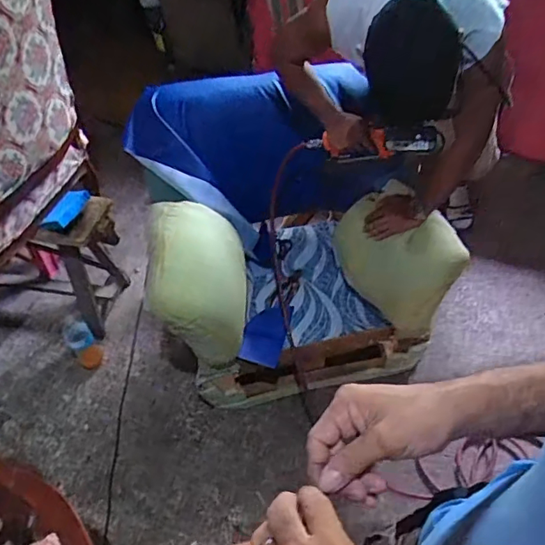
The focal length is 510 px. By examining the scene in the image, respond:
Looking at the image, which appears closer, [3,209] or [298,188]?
[3,209]

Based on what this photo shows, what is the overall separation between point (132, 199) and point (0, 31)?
1183 mm

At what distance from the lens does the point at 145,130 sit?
4.909 feet

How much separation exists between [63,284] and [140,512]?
0.902 m

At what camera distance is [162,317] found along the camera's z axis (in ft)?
4.092

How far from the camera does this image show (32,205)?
4.763 feet

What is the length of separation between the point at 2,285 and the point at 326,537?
1.889m

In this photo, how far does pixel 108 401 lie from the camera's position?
1710 mm

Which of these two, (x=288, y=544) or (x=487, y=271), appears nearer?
(x=288, y=544)

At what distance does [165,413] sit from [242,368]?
0.339 m

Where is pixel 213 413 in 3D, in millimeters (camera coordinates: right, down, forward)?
(-187, 446, 1629)

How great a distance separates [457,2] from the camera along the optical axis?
996 mm

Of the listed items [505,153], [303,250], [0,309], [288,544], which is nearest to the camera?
[288,544]

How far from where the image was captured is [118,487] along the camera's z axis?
1.499 m

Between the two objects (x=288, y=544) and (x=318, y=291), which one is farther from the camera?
(x=318, y=291)

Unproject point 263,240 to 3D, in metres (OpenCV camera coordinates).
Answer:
(-0.030, -0.107, 1.712)

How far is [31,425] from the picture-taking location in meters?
1.612

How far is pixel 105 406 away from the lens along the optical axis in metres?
1.697

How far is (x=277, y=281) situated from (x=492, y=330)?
76.5 cm

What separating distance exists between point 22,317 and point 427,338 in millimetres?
1468

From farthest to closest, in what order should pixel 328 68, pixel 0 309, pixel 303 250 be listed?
pixel 0 309, pixel 303 250, pixel 328 68

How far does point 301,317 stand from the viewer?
59.82 inches

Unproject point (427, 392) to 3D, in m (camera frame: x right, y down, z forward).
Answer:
(0.123, 0.095, 0.408)
